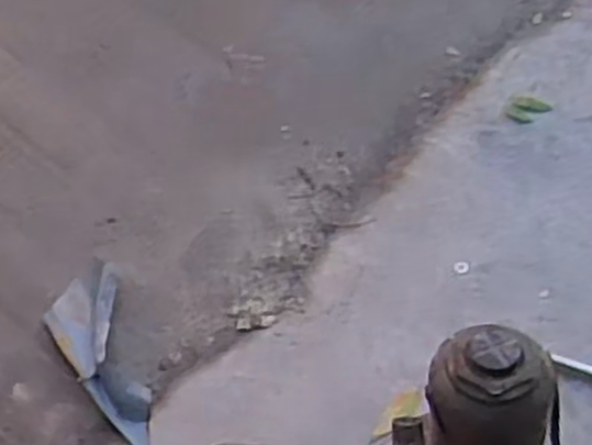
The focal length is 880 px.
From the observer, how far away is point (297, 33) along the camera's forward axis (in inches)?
53.56

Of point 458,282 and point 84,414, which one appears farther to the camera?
point 458,282

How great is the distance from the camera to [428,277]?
1125 millimetres

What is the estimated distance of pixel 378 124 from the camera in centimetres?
127.1

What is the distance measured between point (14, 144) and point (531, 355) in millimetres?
776

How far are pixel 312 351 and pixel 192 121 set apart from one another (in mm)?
404

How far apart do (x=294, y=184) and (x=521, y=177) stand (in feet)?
0.986

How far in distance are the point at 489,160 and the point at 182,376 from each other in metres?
0.512

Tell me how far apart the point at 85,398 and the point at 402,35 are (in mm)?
731

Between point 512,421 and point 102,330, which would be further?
point 102,330

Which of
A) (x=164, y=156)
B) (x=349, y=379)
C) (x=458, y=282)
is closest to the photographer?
(x=349, y=379)

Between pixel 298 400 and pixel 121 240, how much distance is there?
331 mm

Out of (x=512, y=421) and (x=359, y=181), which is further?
(x=359, y=181)

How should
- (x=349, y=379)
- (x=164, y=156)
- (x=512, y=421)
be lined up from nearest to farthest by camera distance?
(x=512, y=421), (x=349, y=379), (x=164, y=156)

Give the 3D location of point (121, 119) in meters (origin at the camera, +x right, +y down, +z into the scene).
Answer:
(-0.251, -0.148, 1.247)

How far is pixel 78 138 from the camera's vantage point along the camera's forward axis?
1.224 m

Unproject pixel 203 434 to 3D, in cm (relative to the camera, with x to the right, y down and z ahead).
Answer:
(-10.6, 24.3, 98.8)

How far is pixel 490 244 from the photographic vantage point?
1139 millimetres

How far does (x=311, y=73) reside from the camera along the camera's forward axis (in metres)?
1.318

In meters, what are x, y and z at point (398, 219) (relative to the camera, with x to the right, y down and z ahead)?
(0.134, -0.004, 1.178)

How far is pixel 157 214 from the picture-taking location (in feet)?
3.862

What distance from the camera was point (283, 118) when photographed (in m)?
1.276

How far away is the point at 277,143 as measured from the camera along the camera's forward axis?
1.254 m
